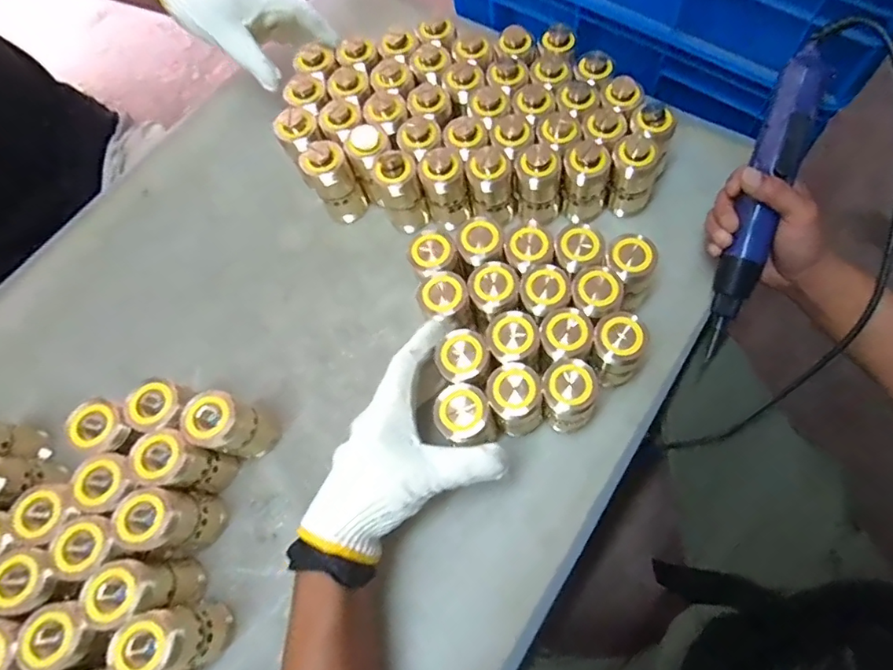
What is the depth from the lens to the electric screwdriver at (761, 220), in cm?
44.2
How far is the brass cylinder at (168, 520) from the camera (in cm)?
38.4
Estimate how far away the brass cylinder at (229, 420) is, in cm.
40.8
